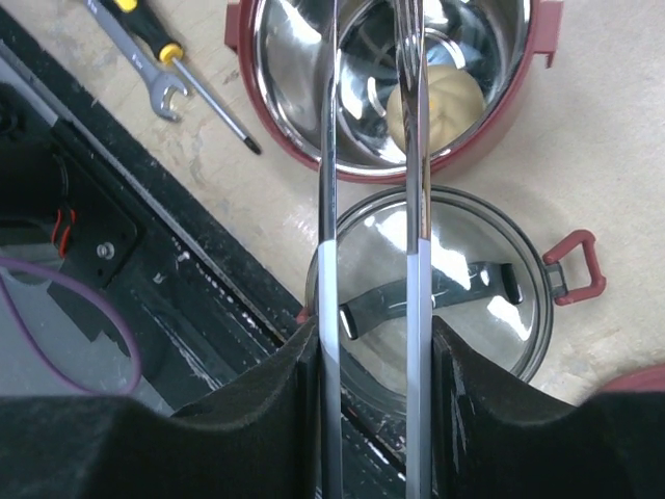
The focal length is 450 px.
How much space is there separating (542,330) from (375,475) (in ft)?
0.56

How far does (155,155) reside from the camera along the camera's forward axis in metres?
0.38

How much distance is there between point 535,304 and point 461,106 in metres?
0.12

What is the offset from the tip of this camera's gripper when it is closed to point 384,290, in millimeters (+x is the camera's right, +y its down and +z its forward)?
(21, -1, 156)

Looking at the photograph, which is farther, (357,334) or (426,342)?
(357,334)

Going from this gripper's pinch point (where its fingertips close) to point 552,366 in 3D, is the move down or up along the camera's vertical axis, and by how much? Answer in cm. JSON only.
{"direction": "down", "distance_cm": 4.7}

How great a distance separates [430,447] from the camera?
0.11 meters

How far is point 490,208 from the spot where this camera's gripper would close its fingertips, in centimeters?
12.8

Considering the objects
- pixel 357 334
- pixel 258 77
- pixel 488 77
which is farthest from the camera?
pixel 357 334

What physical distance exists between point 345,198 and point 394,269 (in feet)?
0.20

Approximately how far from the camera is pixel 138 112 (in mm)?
383

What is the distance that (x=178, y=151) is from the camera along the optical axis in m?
0.37

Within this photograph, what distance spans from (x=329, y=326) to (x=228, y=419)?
55 mm

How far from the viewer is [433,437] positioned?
0.382ft

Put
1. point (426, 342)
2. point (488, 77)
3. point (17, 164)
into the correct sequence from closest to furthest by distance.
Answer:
point (426, 342) → point (488, 77) → point (17, 164)

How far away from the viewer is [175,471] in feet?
0.15

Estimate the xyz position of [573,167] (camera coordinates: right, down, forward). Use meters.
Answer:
(0.146, -0.050, 0.260)

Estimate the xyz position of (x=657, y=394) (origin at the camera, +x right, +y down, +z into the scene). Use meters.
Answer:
(0.025, 0.011, 0.032)

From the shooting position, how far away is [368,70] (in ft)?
0.97

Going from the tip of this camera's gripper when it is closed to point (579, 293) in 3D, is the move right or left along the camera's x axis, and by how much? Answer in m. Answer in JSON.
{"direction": "right", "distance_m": 0.121}

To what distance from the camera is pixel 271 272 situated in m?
0.35

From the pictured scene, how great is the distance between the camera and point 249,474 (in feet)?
0.20

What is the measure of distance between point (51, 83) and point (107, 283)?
0.18m

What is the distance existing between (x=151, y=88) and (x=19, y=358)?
0.28 meters

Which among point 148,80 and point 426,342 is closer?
point 426,342

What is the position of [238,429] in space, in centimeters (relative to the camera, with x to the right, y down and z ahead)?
(-1.1, 2.2, 5.7)

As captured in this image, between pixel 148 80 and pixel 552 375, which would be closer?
pixel 552 375
